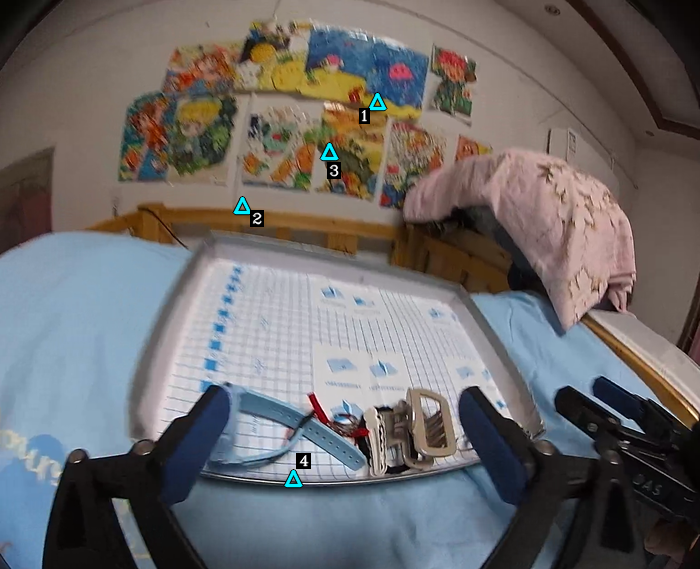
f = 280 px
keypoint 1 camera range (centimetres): 94
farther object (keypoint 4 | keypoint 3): keypoint 3
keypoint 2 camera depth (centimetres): 98
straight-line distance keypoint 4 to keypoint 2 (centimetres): 101
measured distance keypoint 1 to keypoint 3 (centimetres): 29
